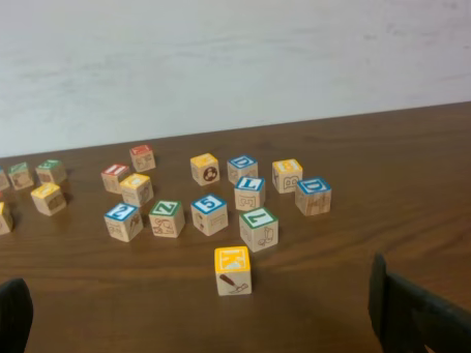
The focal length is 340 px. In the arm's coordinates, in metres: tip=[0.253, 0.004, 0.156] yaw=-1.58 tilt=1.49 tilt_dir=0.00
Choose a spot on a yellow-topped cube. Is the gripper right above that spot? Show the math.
Yellow-topped cube: at (231, 257)
Going straight down, the gripper lands: below the image
Offset right in the image ≈ 0.013 m
Offset up in the image ≈ 0.163 m
Image right, in the arm's axes = (cos(yaw), sin(yaw)) = (cos(-1.58), sin(-1.58)) = (-0.009, -1.000)
Image up, in the arm's axes = (-sin(yaw), cos(yaw)) = (1.000, -0.009)
Move = offset right × image right + offset up × image up = 0.013 × (-0.009, -1.000) + 0.163 × (1.000, -0.009) = (0.163, -0.014) m
Target = tip + move = (0.253, 0.004) + (0.163, -0.014) = (0.416, -0.010) m
Distance to move = √(0.163² + (-0.014)²) = 0.164 m
Lined up (within 0.02 m)? 0.164 ≥ 0.02, so no
